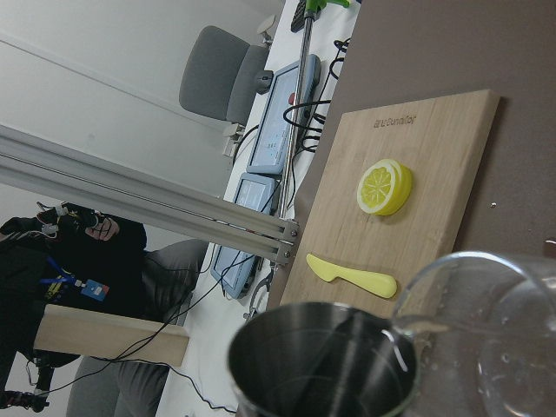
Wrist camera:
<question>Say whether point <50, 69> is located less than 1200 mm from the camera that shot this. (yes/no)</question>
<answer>No</answer>
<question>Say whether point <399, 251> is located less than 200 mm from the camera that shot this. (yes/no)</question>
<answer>No</answer>
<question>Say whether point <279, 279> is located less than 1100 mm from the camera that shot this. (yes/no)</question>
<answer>Yes</answer>
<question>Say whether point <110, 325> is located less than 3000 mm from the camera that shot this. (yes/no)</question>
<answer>Yes</answer>
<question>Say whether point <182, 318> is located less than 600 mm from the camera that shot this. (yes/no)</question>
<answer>No</answer>
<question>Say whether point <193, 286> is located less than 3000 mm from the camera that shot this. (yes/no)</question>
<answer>Yes</answer>
